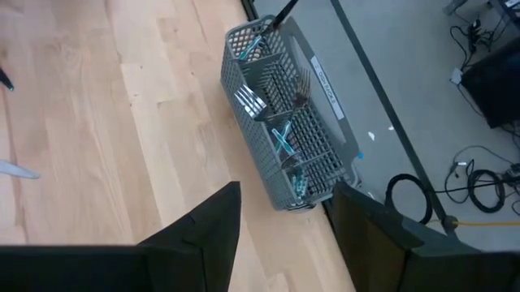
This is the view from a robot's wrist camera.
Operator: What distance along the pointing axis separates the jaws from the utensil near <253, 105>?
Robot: 291 mm.
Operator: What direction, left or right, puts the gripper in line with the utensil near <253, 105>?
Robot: Left.
